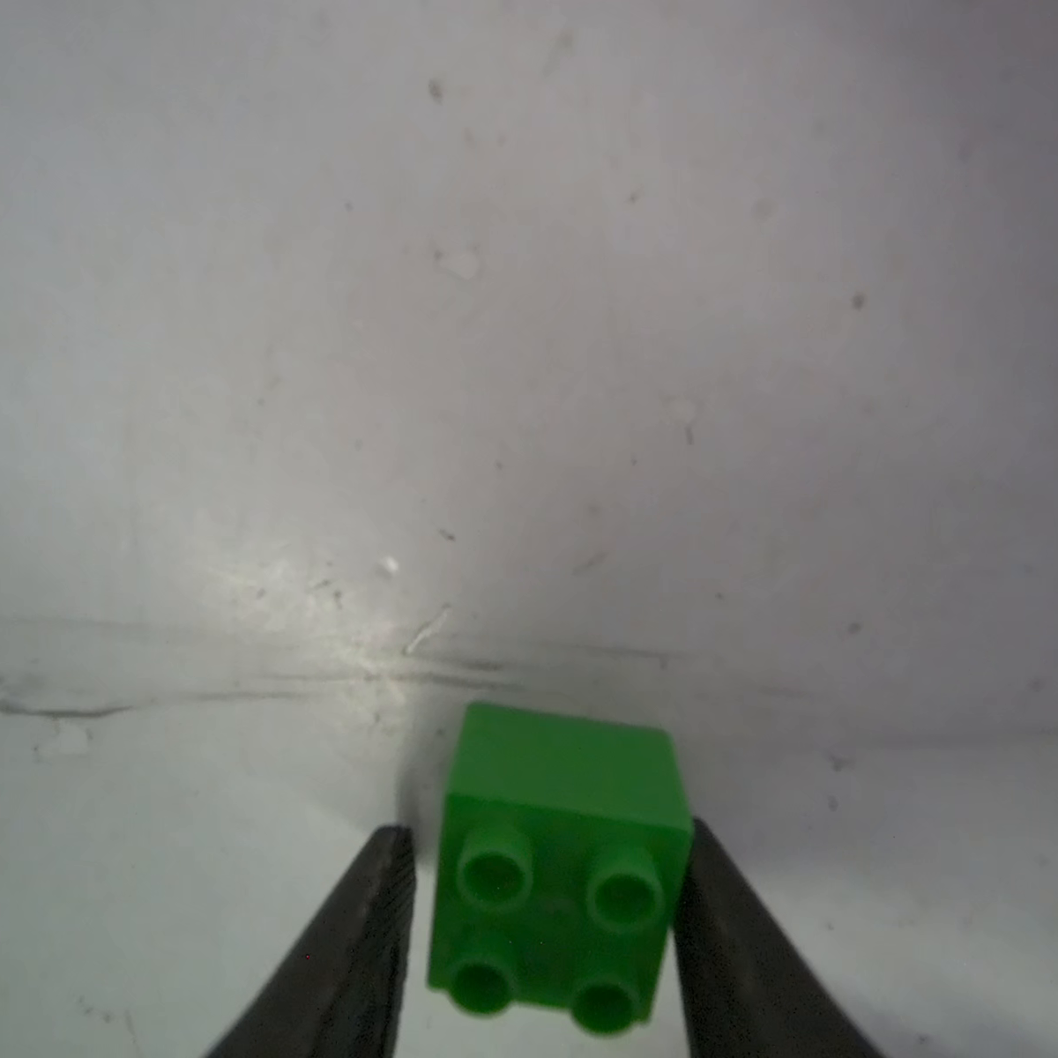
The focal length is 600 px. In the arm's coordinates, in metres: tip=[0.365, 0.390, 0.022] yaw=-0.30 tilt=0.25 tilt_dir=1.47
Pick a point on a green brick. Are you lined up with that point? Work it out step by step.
Green brick: at (566, 835)
Spot straight below the gripper: (539, 857)
Error right in the image ≈ 0.004 m
Error up in the image ≈ 0.018 m
Image right, in the arm's axes = (cos(yaw), sin(yaw)) = (cos(-0.30), sin(-0.30)) = (0.955, -0.296)
Image up, in the arm's axes = (-sin(yaw), cos(yaw)) = (0.296, 0.955)
Move = error right × image right + error up × image up = 0.004 × (0.955, -0.296) + 0.018 × (0.296, 0.955) = (0.009, 0.016) m
Goal = tip + move = (0.365, 0.390) + (0.009, 0.016) = (0.374, 0.406) m
Distance to move = √(0.009² + 0.016²) = 0.018 m
Lined up (within 0.02 m)? 0.018 < 0.02, so yes
